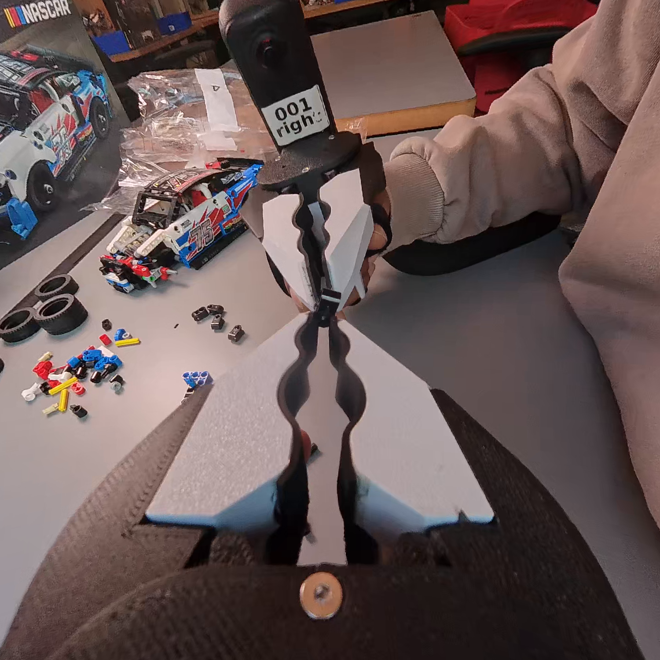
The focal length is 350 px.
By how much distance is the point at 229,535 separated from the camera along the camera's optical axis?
5.8cm

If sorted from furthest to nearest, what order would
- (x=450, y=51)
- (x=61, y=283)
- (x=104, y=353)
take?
(x=450, y=51) → (x=61, y=283) → (x=104, y=353)

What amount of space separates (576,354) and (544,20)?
96.7 centimetres

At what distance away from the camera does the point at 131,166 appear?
57.0 cm

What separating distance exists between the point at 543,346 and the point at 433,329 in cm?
7.8

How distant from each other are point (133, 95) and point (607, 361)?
75.6 cm

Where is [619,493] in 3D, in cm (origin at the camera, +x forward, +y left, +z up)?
(18.4, -15.3, -8.8)

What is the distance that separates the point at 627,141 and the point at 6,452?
0.476 meters

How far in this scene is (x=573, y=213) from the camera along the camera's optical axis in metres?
0.343

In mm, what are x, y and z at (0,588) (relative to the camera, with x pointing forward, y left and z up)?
(194, 193, -153)

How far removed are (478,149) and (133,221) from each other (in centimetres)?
37.4

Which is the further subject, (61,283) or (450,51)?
(450,51)

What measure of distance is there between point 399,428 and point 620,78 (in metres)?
0.305

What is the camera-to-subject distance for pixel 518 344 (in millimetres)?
266

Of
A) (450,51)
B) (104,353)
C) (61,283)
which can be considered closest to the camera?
(104,353)

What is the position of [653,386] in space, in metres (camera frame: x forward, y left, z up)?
(0.184, -0.166, -0.030)

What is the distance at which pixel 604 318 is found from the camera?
9.10 inches

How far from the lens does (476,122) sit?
0.984ft

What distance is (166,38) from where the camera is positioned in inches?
108.75

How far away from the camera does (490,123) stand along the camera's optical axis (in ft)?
0.982

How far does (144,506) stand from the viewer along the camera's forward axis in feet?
0.206

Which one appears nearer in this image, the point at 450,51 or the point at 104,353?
the point at 104,353
